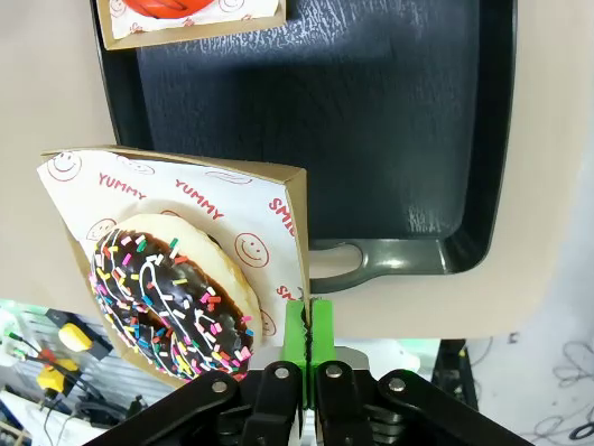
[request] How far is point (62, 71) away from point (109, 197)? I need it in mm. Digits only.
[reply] 221
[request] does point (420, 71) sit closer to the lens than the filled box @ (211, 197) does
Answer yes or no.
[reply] no
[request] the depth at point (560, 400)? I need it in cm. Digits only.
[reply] 176.1
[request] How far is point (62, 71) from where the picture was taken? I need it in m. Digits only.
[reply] 0.296
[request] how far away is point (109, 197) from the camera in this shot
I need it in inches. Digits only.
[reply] 6.3
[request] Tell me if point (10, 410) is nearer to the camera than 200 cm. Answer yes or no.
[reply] yes
